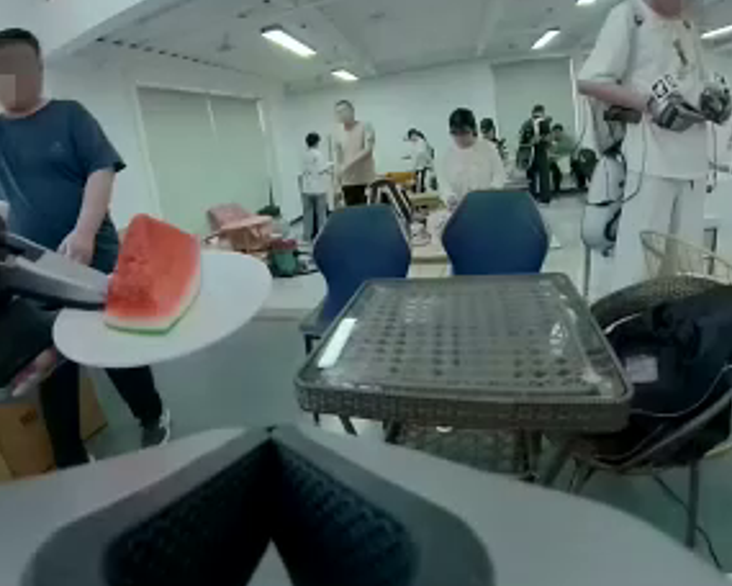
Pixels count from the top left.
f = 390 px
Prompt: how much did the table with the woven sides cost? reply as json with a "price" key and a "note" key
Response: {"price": null, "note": "can't tell the price from the photo"}

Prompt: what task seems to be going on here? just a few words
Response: handling watermelon on a plate

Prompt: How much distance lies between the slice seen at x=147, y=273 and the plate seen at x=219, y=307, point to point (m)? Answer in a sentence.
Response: As the crow flies, the slice seen at x=147, y=273 to the plate seen at x=219, y=307 is 0.05 m.

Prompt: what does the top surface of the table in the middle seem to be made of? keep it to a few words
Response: glass over woven wicker

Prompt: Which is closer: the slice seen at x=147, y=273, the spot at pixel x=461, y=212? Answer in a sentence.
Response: Of the slice seen at x=147, y=273 and the spot at pixel x=461, y=212, nearest the camera position is the slice seen at x=147, y=273.

